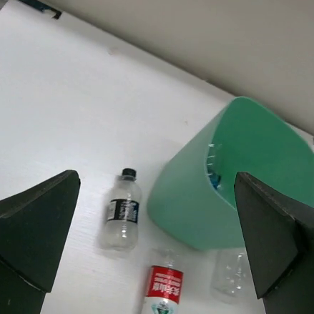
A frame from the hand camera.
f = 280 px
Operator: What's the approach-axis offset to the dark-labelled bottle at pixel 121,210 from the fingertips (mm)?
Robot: 151 mm
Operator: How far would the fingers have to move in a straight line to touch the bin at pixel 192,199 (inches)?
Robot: 11.6 in
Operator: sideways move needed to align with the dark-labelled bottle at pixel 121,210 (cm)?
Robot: 7.6 cm left
